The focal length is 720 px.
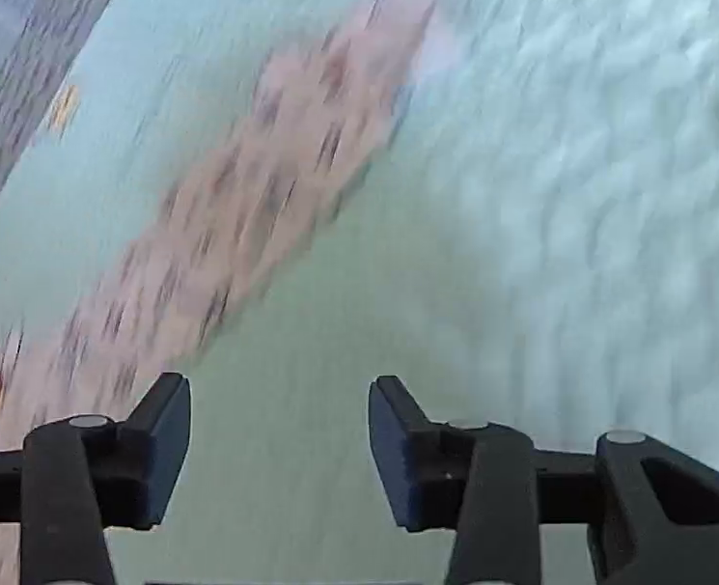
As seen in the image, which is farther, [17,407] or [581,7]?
[17,407]

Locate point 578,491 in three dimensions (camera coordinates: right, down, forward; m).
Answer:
(0.029, 0.027, 0.090)

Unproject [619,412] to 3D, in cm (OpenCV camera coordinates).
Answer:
(6.3, 3.0, 16.5)

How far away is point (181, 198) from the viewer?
39.1 cm

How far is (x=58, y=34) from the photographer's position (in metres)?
1.009

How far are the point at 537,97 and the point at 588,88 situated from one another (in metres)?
0.020

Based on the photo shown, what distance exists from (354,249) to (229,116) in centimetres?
16.7

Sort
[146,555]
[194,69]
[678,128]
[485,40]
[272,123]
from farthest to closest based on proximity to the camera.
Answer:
[194,69]
[272,123]
[146,555]
[485,40]
[678,128]

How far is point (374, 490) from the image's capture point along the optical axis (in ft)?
0.699

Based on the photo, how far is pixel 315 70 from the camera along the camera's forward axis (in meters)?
0.331

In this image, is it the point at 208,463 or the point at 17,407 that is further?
the point at 17,407

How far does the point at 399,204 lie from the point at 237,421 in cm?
10.4

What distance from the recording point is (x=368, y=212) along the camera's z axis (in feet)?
0.863

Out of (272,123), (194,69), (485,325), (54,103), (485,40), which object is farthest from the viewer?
(54,103)

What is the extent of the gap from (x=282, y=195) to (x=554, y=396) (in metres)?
0.168

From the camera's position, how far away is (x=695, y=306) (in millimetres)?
159

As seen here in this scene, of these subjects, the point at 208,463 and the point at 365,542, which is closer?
the point at 365,542

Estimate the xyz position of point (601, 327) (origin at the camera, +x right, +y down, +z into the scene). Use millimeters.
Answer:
(62, 10, 177)

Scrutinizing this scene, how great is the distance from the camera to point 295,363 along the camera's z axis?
0.263m

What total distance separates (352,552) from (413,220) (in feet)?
0.363

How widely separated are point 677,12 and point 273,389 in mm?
191

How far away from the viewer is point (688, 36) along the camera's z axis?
183mm

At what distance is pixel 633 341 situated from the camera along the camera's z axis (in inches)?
6.65
